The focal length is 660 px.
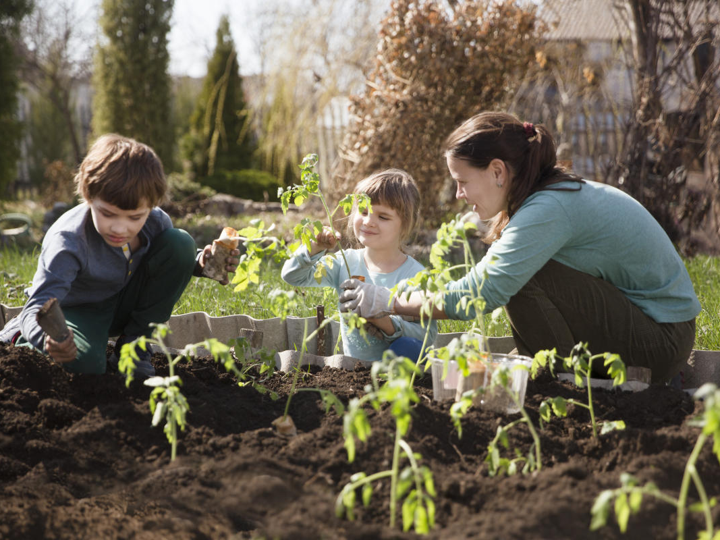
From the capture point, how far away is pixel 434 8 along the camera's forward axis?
505cm

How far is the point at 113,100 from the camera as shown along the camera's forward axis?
30.0 feet

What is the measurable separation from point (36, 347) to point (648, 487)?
199cm

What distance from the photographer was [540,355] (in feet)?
5.96

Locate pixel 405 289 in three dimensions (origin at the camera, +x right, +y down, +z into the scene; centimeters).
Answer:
(17, 7, 240)

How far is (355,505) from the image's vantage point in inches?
55.9

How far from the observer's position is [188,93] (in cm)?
1607

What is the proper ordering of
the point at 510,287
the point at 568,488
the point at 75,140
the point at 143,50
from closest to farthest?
the point at 568,488 → the point at 510,287 → the point at 143,50 → the point at 75,140

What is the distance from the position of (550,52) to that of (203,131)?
704cm

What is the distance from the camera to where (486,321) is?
290cm

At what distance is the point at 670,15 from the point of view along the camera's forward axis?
4879mm

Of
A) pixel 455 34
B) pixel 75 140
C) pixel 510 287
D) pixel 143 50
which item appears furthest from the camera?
pixel 75 140

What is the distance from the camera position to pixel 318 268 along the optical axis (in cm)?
228

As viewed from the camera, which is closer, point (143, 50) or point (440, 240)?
point (440, 240)

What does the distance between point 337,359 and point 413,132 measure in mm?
3020

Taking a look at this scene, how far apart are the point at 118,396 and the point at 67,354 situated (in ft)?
0.67

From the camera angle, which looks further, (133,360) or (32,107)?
(32,107)

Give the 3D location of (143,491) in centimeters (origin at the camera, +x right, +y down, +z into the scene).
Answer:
(-50, 51, 153)

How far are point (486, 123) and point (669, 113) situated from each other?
12.0ft

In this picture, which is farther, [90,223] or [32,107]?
[32,107]

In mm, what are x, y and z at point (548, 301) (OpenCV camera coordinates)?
(665, 111, 2313)

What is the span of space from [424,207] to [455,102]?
34.9 inches

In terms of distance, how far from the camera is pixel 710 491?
4.77 feet
